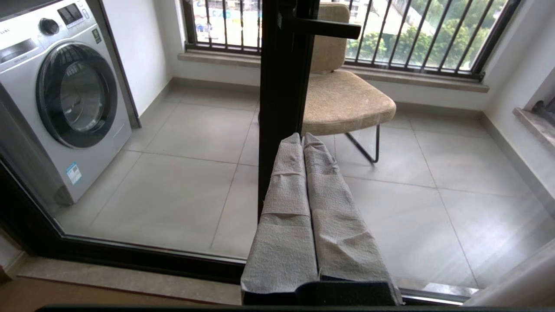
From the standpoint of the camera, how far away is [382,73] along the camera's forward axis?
6.929 feet

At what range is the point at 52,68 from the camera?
3.733ft

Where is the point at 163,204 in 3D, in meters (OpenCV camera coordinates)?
(-0.626, 0.203, 1.486)

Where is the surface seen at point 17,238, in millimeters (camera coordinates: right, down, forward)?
(-1061, 284, 1112)

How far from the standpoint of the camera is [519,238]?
1455 millimetres

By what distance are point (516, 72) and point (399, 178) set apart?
117.5 centimetres

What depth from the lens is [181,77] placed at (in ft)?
7.51

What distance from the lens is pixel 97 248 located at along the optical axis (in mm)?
1188

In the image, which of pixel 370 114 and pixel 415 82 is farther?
pixel 415 82

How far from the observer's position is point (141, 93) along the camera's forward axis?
185.8 cm

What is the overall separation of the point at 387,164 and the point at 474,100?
100.2 cm

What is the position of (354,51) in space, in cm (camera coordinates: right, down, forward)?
(54.5, -86.1, 212.0)

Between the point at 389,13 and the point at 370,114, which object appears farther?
the point at 389,13

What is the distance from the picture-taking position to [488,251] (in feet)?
4.55

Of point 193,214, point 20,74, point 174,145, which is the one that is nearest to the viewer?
point 20,74

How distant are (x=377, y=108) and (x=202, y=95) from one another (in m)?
1.35

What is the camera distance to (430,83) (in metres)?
2.10

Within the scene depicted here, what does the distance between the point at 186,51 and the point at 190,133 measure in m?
0.76

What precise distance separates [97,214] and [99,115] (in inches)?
20.02

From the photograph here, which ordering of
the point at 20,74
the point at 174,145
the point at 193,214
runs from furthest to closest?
the point at 174,145, the point at 193,214, the point at 20,74

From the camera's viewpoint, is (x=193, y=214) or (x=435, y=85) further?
(x=435, y=85)

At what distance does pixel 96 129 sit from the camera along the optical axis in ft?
4.69

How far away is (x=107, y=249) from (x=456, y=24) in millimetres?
2462
